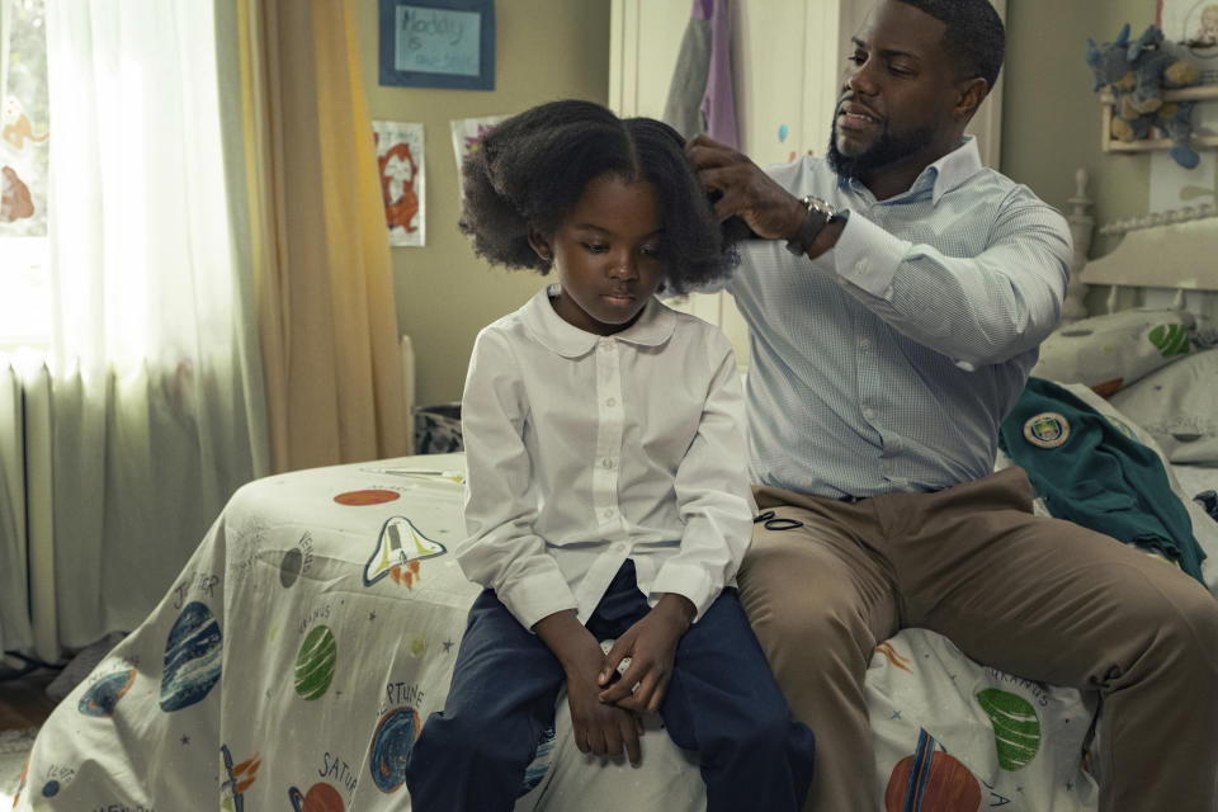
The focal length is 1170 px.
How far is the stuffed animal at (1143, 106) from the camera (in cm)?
280.5
